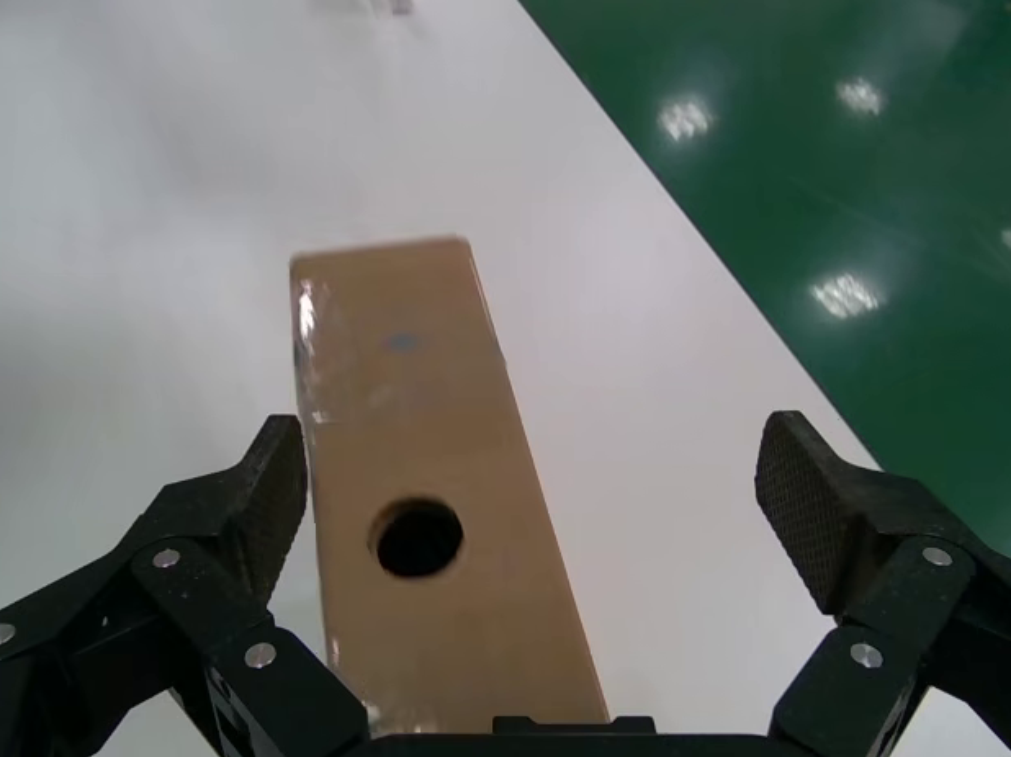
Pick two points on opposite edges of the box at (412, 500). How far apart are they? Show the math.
Actual span ≈ 5.1 cm
Edge pixels: (316, 529), (534, 464)
Span in pixels = √((534 - 316)² + (529 - 464)²) = 227 px
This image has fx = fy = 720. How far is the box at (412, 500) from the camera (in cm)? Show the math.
Depth = focal length × actual span / span in pixels = 720 × 5.1 / 227 = 16.2 cm
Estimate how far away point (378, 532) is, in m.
0.158
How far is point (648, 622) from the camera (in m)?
0.397
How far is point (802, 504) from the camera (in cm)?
13.2
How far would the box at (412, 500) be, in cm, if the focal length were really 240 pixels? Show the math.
Depth = focal length × actual span / span in pixels = 240 × 5.1 / 227 = 5.4 cm
